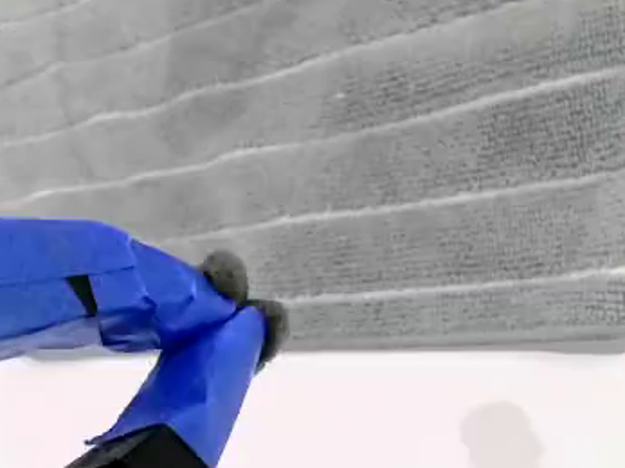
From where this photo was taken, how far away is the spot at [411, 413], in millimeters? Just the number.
240

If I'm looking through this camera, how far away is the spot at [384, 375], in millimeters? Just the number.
246

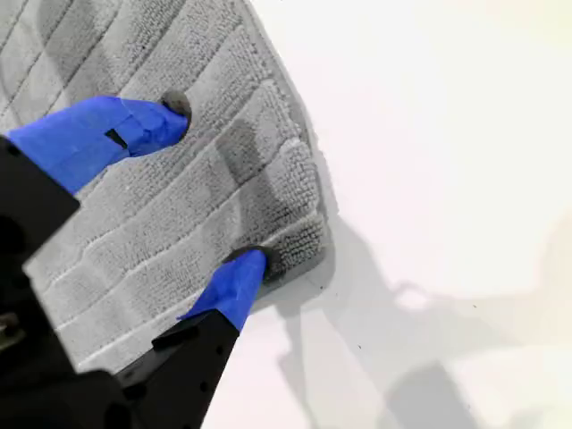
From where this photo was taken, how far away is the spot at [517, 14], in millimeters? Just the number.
113

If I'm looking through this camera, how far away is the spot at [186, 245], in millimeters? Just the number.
176

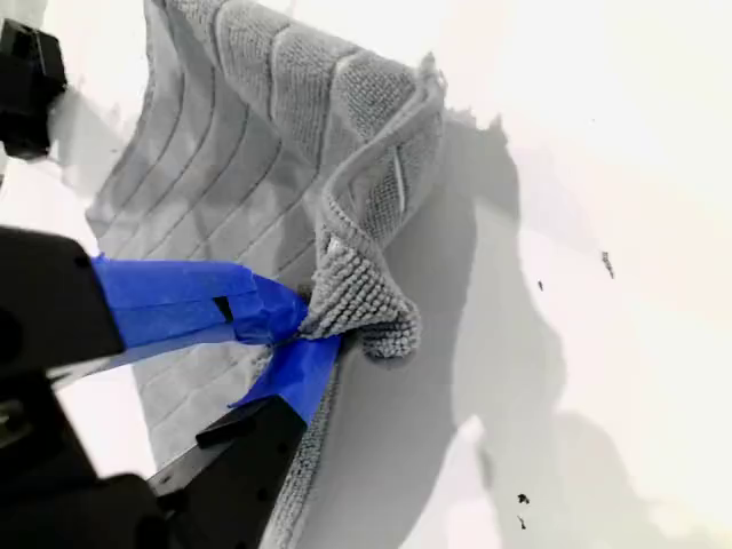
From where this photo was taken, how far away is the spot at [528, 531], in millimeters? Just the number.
173

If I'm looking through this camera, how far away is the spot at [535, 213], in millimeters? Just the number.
174

